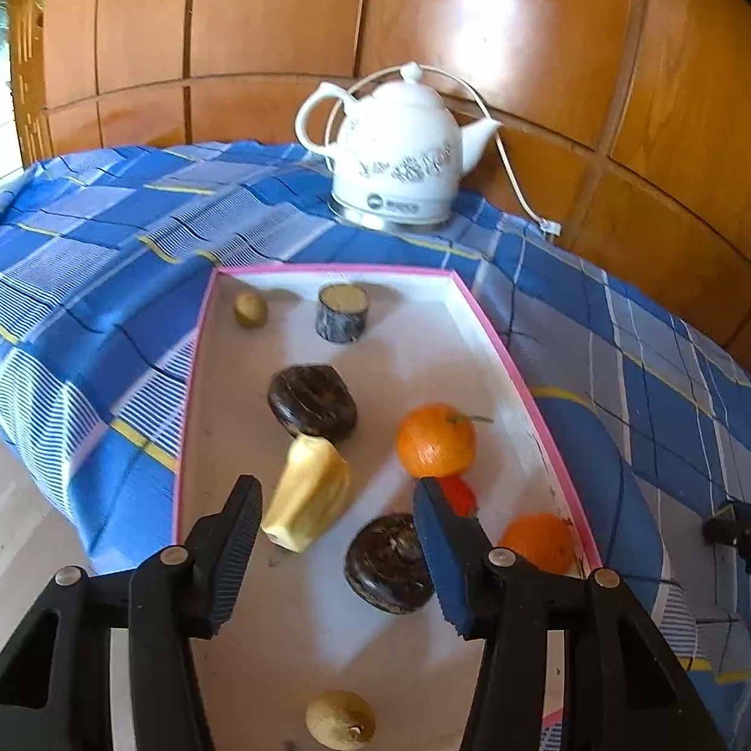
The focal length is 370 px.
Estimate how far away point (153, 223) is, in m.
0.370
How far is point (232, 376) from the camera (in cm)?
22.3
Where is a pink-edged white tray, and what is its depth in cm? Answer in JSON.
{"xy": [300, 635], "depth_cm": 13.3}
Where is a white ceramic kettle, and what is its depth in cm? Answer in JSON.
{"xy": [400, 154], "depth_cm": 31.9}
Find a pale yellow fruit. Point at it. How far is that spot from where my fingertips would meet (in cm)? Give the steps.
Where the fingertips would meet: at (335, 483), depth ≈ 13.1 cm
Pale yellow fruit: at (249, 304), depth ≈ 23.9 cm
Ahead = object depth - fingertip depth = 23.9 - 13.1 = 10.8 cm
Right of the fingertips ≈ -5.7 cm
Down from the fingertips ≈ -8.9 cm
Distance = √(ahead² + right² + down²) = √(10.8² + (-5.7)² + (-8.9)²) = 15.1 cm
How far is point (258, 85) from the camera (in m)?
0.498
